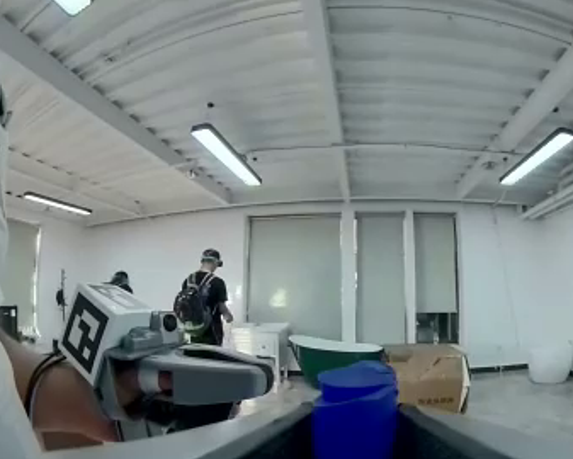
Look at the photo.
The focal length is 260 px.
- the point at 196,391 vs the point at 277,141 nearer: point at 196,391
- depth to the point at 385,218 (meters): 3.98
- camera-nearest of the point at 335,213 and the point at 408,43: point at 408,43
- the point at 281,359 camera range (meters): 3.40
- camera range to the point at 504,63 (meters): 1.37
